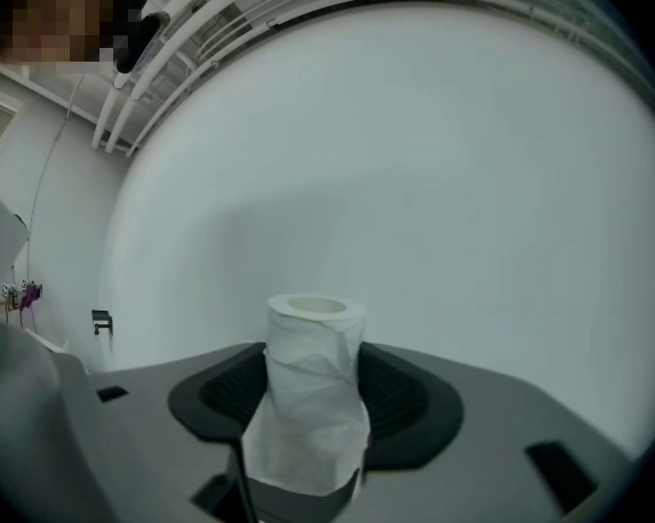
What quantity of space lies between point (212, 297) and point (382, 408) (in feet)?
0.80

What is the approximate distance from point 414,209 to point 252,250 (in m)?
0.19

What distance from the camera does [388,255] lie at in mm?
154

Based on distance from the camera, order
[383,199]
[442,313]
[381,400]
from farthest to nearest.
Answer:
[383,199] > [442,313] > [381,400]

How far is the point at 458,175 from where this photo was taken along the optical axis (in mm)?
143

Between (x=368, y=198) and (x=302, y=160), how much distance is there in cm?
10.7

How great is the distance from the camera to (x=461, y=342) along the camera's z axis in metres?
0.12

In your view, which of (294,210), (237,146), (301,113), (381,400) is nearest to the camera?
(381,400)

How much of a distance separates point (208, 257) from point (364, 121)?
296mm

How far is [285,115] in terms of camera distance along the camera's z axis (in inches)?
9.40

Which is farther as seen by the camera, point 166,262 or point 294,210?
point 166,262

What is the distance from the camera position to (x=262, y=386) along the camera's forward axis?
8.1cm

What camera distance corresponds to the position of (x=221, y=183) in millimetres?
255

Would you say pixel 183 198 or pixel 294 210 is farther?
pixel 183 198

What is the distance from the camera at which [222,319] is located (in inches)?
7.95

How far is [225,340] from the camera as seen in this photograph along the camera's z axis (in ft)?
0.64

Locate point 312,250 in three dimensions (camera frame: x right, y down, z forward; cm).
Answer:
(-1.5, -1.1, 17.8)

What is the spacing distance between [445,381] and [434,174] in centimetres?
17.9

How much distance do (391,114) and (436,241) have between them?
0.570 ft

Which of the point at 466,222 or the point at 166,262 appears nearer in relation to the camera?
the point at 466,222

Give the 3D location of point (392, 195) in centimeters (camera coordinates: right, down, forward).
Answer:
(6.5, -6.5, 16.1)

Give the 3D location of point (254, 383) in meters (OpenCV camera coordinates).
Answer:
(-0.036, 0.063, 0.073)

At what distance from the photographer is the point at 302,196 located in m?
0.19
